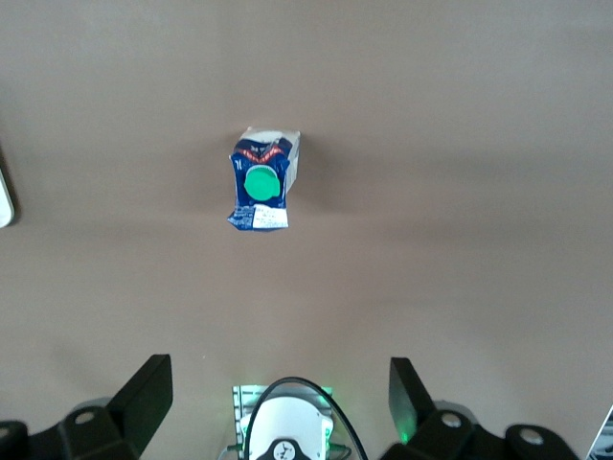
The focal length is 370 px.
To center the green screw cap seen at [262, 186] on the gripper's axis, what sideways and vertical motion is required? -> 1.3 in to the left, 3.2 in up
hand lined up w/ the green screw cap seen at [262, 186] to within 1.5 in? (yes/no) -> No
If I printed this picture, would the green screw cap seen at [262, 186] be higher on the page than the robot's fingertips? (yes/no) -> Yes
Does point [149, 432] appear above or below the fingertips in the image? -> Below
